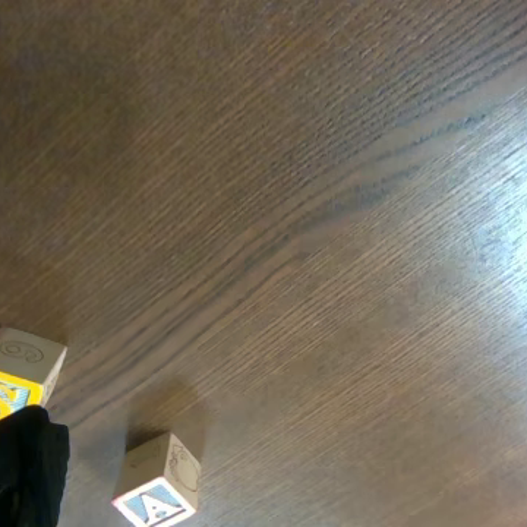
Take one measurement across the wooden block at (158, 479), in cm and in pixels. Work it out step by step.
True size: about 3.7 cm
Endpoints: (121, 477), (197, 483)
Size in pixels = sqrt((197 - 121)^2 + (483 - 477)^2) = 76 px
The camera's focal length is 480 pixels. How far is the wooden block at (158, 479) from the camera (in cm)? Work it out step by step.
Distance from the camera = focal length * true size / size in pixels = 480 * 3.7 / 76 = 23.4 cm
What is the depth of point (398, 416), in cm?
25.9
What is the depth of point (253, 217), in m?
0.208
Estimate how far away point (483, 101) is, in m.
0.199
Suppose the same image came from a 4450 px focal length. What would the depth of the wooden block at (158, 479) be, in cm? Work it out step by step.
Distance from the camera = focal length * true size / size in pixels = 4450 * 3.7 / 76 = 216.6 cm
